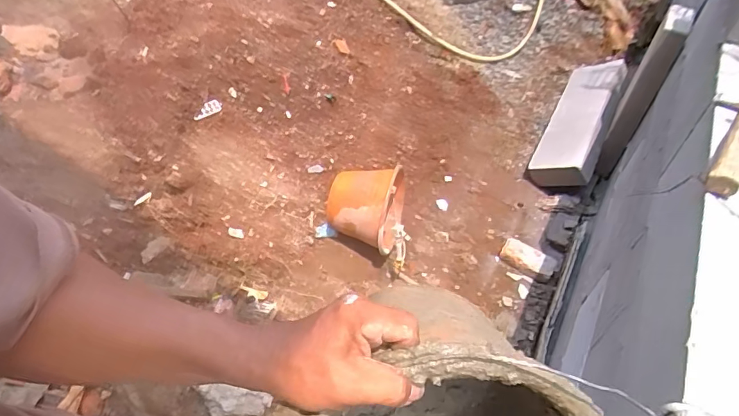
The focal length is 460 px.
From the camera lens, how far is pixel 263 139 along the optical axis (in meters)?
1.58

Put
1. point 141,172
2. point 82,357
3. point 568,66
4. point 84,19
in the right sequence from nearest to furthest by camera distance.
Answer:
point 82,357, point 141,172, point 84,19, point 568,66

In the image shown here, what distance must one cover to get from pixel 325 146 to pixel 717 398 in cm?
134.9

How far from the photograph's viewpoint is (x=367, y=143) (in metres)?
1.68

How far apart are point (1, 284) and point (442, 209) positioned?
4.799ft

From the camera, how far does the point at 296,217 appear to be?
58.83 inches

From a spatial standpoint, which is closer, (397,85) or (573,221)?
(573,221)

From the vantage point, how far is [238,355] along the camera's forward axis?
0.30m

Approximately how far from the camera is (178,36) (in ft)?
5.45

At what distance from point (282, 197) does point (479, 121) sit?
0.88 metres

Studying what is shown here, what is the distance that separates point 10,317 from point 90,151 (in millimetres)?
1354

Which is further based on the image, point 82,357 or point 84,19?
point 84,19

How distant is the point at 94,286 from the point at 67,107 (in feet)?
4.84

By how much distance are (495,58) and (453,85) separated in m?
0.32

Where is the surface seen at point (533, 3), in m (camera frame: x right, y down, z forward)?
(0.775, -0.966, 2.182)

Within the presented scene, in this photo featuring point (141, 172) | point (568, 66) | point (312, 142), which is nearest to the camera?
point (141, 172)

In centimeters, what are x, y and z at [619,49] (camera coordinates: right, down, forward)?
(125.1, -79.5, 231.0)

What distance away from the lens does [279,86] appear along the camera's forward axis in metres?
1.62

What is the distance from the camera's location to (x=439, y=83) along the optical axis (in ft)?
6.18

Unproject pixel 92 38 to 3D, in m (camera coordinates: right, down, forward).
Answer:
(-1.037, -0.632, 1.723)

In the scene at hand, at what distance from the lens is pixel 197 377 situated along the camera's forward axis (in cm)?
30.5

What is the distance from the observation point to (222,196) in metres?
1.47
